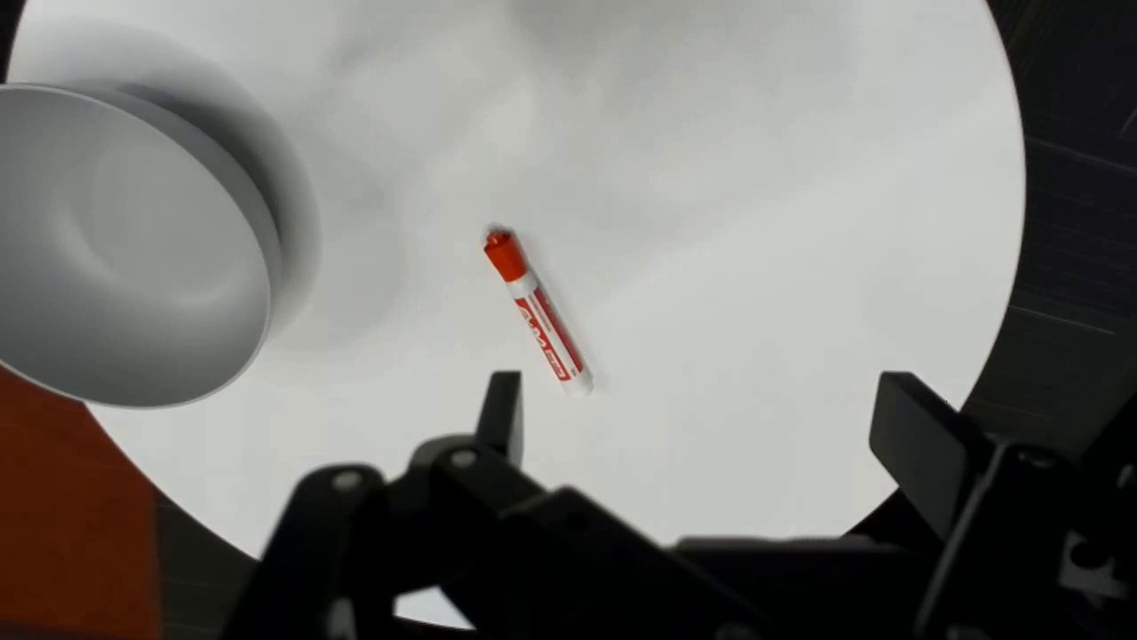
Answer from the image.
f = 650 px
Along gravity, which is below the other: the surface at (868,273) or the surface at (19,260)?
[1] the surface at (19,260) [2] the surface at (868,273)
[2] the surface at (868,273)
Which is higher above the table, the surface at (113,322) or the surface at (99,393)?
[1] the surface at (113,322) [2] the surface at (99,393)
[2] the surface at (99,393)
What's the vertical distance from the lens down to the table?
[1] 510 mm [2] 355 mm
[2] 355 mm
